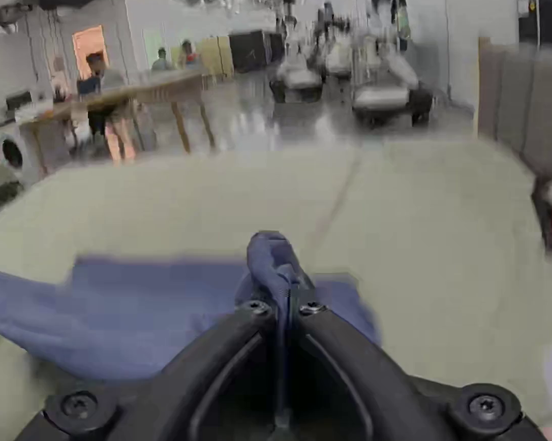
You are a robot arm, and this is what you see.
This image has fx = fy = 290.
(1) In this photo, does the surface at [165, 311] lie less than 8 inches from the point the shot was taken from? Answer yes or no.
Solution: No
(2) Which is nearer to the camera, would you say: the surface at [59, 271] or the surface at [65, 114]?
Solution: The surface at [59, 271]
(3) depth from camera for the surface at [375, 127]
No need to be exact. Write numbers in words.
Solution: Eighty-nine inches
(4) From this vantage point, how far off is the surface at [225, 160]? No need to be exact. Write numbers in words.
Solution: Thirty-nine inches
(5) What distance is the surface at [313, 147] from the camera at? No need to be exact. Write numbers in words.
Solution: Thirty-nine inches
(6) From where this photo was taken, how far away is the surface at [401, 128]? No need to be exact. Write numbers in words.
Solution: Eighty-seven inches
